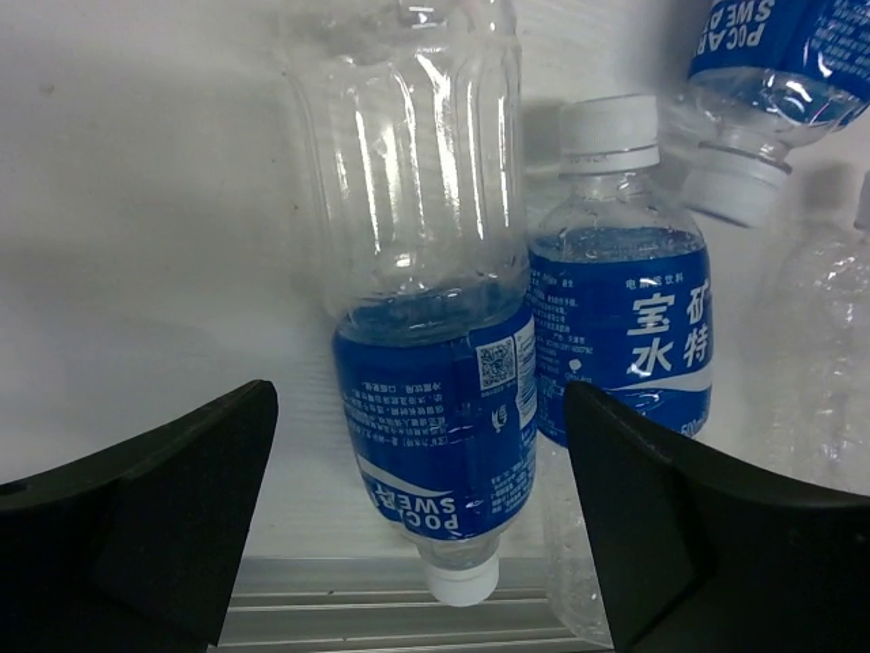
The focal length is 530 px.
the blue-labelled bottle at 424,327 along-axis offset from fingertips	1.2 cm
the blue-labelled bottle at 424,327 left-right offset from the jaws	Right by 0.2 cm
